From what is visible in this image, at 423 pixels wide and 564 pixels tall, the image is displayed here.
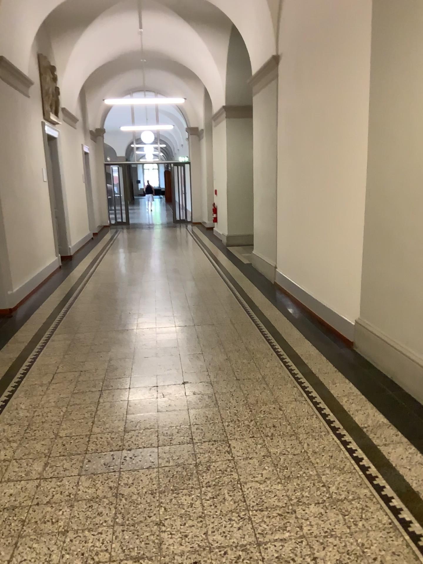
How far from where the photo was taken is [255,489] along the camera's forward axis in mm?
2262

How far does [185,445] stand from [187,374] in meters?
0.99

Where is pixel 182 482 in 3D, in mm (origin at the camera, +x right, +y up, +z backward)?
(-147, -1008, -2332)

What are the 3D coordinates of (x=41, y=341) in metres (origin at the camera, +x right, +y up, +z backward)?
(-1.62, -0.58, -4.43)

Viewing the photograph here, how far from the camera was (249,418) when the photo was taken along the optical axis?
2.93m

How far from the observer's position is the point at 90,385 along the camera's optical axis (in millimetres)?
3455

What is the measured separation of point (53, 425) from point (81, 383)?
60cm

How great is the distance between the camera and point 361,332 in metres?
3.95

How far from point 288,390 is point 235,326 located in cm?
154

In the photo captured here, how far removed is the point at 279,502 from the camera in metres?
2.16

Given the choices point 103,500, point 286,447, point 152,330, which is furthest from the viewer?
point 152,330

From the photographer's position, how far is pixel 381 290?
12.0 feet

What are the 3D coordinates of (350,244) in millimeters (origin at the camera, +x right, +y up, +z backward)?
(1216, 315, -4121)

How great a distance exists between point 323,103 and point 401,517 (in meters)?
3.74

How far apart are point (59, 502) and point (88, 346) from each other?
7.13 ft

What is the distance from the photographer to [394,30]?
318 centimetres

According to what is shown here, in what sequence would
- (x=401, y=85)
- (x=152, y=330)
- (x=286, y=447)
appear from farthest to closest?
(x=152, y=330) → (x=401, y=85) → (x=286, y=447)

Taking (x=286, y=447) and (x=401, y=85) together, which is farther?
(x=401, y=85)

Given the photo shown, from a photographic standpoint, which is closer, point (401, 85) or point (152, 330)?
point (401, 85)

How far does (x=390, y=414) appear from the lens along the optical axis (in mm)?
2943

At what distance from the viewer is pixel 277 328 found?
15.5ft

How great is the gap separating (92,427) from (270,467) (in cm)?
113
